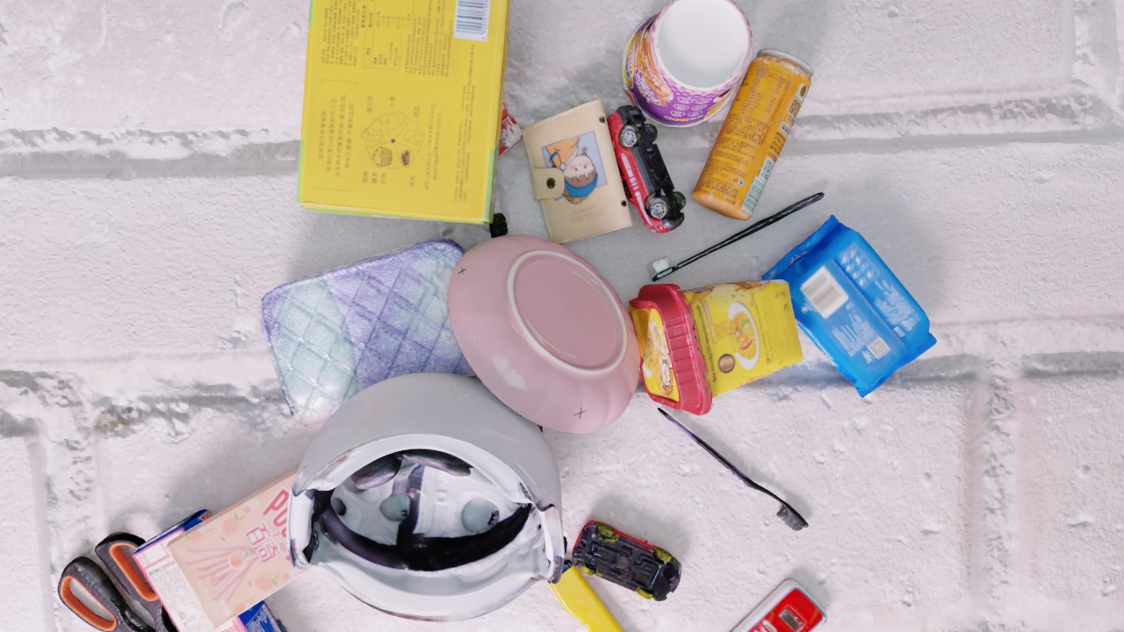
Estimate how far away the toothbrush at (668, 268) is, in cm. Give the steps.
Edge pixels: (651, 276), (821, 192)
Physical size across the view ≈ 17.9 cm
Size in the image = √((821 - 651)² + (276 - 192)²) = 190 px
Focal length ≈ 810 px
Distance = focal length × physical size / size in the image = 810 × 17.9 / 190 = 76.3 cm
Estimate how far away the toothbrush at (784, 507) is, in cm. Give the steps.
Edge pixels: (660, 407), (800, 530)
Physical size across the view ≈ 18.0 cm
Size in the image = √((800 - 660)² + (530 - 407)²) = 186 px
Distance = focal length × physical size / size in the image = 810 × 18.0 / 186 = 78.4 cm
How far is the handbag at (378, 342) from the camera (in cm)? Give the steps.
Edge pixels: (260, 312), (463, 250)
Physical size across the view ≈ 19.1 cm
Size in the image = √((463 - 260)² + (312 - 250)²) = 212 px
Distance = focal length × physical size / size in the image = 810 × 19.1 / 212 = 73.0 cm
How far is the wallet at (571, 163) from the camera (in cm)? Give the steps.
Edge pixels: (558, 113), (591, 237)
Physical size across the view ≈ 11.6 cm
Size in the image = √((591 - 558)² + (237 - 113)²) = 128 px
Distance = focal length × physical size / size in the image = 810 × 11.6 / 128 = 73.4 cm
